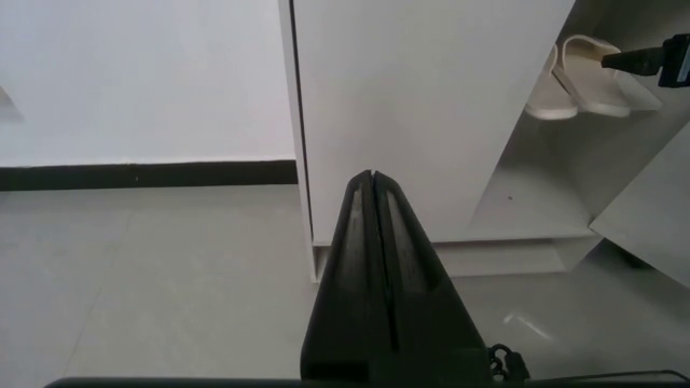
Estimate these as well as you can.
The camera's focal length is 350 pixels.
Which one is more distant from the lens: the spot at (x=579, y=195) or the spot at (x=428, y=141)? the spot at (x=579, y=195)
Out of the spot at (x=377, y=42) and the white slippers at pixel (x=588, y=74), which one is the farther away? the white slippers at pixel (x=588, y=74)
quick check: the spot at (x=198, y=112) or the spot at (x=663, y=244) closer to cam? the spot at (x=663, y=244)
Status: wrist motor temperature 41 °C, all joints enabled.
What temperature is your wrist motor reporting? 41 °C
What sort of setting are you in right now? Indoors, by a white shoe cabinet
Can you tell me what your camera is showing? My black gripper points toward a white cabinet standing on a shiny grey floor, with pale slippers on an open shelf at the right and another dark gripper tip reaching toward them.
